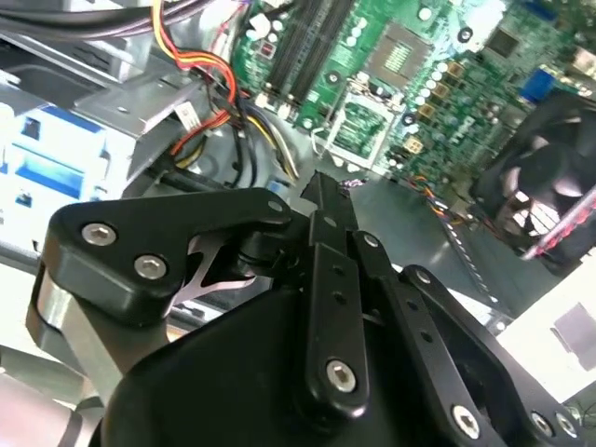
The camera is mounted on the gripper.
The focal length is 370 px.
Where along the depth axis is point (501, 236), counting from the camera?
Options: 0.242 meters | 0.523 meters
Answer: 0.242 meters
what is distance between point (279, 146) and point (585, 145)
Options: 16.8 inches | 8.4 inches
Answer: 8.4 inches
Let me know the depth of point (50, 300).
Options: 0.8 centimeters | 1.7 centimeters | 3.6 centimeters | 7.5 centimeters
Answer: 7.5 centimeters
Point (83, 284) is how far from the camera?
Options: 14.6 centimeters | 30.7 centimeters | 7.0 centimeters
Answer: 7.0 centimeters
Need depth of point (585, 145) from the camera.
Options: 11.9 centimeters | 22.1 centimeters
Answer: 22.1 centimeters
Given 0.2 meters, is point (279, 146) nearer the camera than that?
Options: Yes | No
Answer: No
